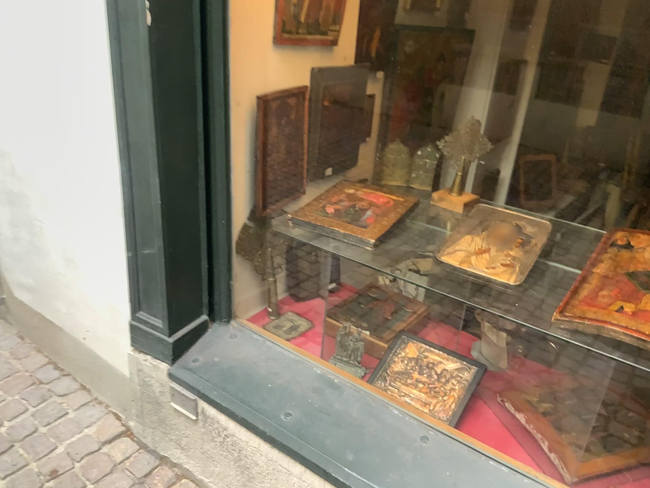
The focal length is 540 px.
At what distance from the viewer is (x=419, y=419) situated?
4.59ft

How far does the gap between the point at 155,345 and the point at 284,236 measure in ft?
1.77

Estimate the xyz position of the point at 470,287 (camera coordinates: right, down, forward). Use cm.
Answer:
(35, 10, 128)

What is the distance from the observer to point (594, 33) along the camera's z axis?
0.91 metres

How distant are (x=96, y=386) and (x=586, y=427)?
1698mm

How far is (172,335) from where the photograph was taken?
5.31 feet

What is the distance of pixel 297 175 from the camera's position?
1.78 meters

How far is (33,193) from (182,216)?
2.72 feet

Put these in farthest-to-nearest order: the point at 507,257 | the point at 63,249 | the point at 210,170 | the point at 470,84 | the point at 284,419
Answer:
the point at 63,249, the point at 210,170, the point at 284,419, the point at 507,257, the point at 470,84

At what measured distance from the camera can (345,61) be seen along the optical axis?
1.75 meters

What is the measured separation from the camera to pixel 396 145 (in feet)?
4.03

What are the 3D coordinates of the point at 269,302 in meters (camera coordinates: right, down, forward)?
(-0.18, 0.20, 1.90)

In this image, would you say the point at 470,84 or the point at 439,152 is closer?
the point at 470,84

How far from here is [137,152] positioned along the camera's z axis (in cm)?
148

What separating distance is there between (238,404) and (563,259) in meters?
0.92

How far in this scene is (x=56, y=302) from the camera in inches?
84.6

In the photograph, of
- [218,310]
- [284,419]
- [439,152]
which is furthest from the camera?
[218,310]

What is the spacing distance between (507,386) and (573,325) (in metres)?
0.50

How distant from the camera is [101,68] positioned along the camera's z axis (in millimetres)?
1486

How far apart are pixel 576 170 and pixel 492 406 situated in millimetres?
777

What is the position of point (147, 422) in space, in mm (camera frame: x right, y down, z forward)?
(-589, 606, 1854)

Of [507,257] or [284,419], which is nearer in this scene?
[507,257]

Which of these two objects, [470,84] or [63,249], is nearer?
[470,84]
